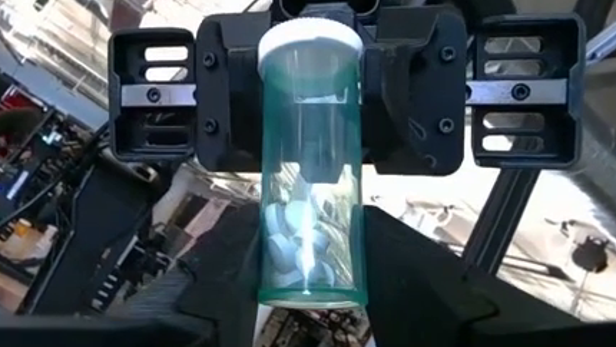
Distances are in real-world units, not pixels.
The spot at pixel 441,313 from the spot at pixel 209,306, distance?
0.032 m
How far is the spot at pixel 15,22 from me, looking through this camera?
4.412 m
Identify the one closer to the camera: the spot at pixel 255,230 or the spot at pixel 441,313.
the spot at pixel 441,313
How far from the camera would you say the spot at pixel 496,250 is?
0.528 m
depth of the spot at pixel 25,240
1.578 m
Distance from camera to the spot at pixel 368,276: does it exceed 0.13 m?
nope
